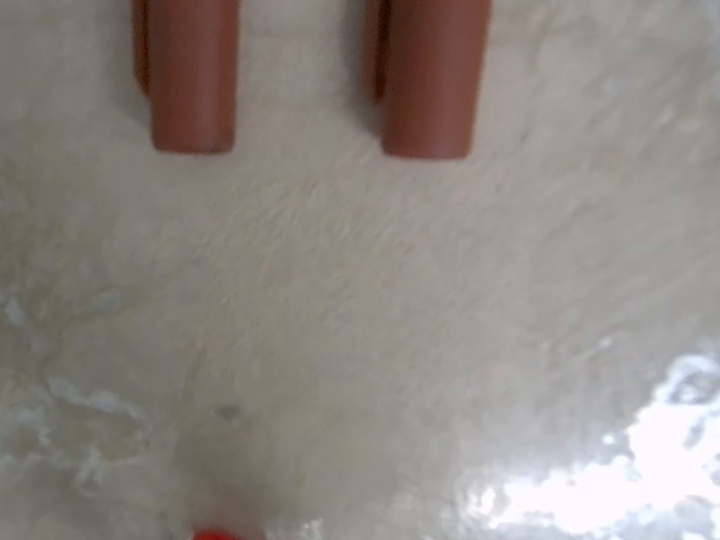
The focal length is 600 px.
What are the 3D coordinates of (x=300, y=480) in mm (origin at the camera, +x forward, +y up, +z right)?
(95, -32, -10)

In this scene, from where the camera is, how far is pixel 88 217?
0.08m

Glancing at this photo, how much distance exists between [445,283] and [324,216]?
19mm

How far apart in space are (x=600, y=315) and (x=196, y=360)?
59 millimetres

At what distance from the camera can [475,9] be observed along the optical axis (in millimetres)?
73

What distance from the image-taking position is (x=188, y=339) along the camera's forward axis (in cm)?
8.9

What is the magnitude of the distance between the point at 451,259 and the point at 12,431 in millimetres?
75

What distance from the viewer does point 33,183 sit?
82mm

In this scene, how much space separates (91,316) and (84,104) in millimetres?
29

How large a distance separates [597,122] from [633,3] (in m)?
0.01

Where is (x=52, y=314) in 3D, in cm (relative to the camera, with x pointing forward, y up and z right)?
(8.6, -0.6, -4.8)

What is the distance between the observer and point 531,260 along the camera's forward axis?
0.09 m

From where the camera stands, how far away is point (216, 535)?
0.09 metres

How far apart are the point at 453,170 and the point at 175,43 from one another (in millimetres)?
39

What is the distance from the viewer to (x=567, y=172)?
8.7 cm

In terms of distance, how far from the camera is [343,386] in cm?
9.2

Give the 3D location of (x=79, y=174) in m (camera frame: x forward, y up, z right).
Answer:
(0.082, 0.013, -0.041)

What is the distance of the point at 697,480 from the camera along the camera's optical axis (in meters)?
0.10
